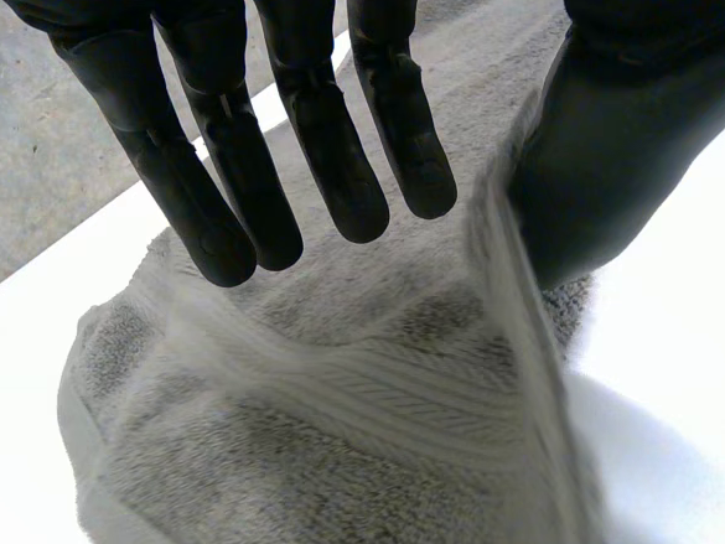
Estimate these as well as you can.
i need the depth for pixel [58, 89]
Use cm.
59.6
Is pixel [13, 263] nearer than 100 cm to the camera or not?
yes
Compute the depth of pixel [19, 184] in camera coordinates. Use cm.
59.6
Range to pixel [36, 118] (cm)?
59.0
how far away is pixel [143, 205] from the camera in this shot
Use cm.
55.6
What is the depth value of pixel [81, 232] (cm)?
59.2
